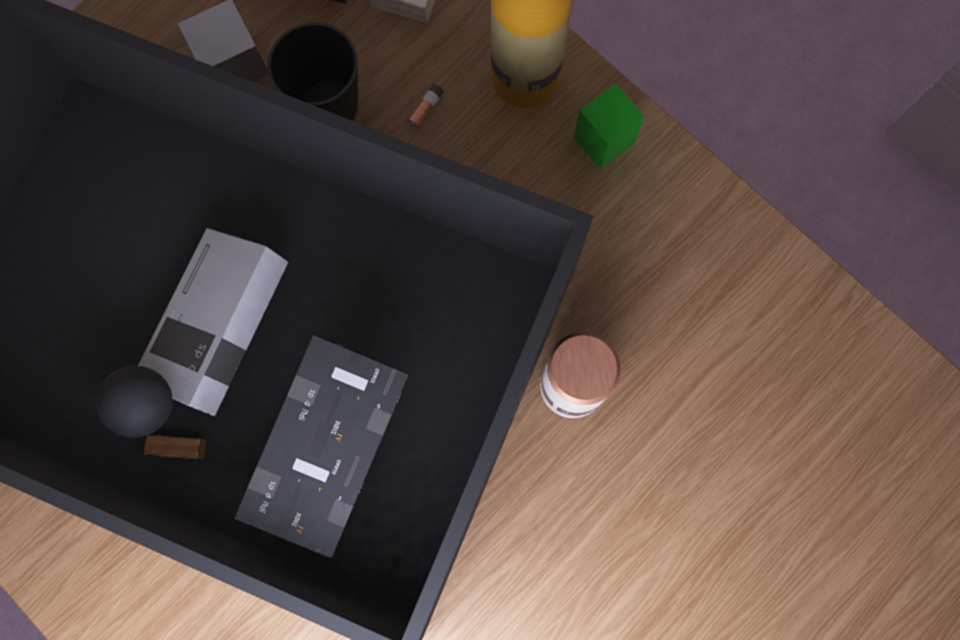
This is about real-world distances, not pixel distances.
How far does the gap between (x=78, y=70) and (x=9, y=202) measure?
159 mm

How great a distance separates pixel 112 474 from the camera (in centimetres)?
92.1

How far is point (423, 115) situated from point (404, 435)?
342 millimetres

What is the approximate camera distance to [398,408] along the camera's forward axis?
93.1cm

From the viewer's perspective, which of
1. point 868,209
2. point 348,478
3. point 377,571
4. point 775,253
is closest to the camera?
point 348,478

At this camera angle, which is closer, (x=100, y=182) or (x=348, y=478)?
(x=348, y=478)

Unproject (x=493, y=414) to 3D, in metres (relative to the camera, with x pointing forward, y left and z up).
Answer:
(0.929, -0.014, -0.095)

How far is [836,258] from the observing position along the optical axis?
5.852 feet

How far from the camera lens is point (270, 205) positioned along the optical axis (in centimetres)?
97.7

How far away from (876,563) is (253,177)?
2.446ft

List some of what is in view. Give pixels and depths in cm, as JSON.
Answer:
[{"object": "box", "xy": [213, 318], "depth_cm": 89.1}]

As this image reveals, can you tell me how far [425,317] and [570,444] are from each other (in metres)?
0.20

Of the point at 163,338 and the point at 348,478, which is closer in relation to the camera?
the point at 348,478

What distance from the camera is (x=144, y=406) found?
2.722 feet

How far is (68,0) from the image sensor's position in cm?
191.8

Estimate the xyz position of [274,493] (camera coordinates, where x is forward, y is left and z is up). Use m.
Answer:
(0.804, 0.180, -0.152)

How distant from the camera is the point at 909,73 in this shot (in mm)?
1861

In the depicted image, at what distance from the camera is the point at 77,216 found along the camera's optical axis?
0.98 m
